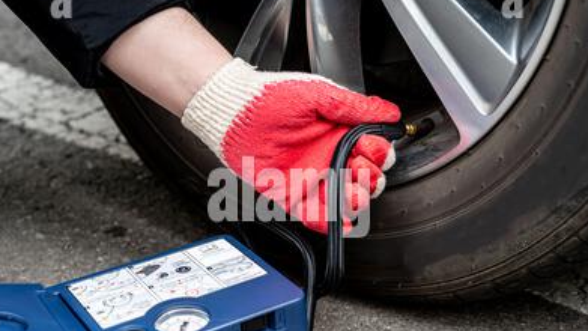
Question: In this picture, how far from the camera is the air hose at [337, 214]?
Answer: 1.22 metres

Question: If you stretched a string from the air hose at [337, 214] straight to the red knit glove at [292, 136], how long would it be?
Answer: 0.07 metres

Question: Work out how far the gauge dial at [182, 321] is from the camera's viewpoint.
Answer: 1.16 metres

Question: Give me the range from the camera to the red knit glove at [292, 136].
Answer: 1.22 metres

Question: How far does the gauge dial at [182, 321] sit from the warning sticker at [163, 282]?
Answer: 0.06 metres

Question: Please tell me the depth of the warning sticker at [163, 282] as seen from the camera.
Answer: 1.21 metres

Question: Judging from the image, how far is the point at [566, 27] from the point at [433, 157]?
Answer: 0.17 metres

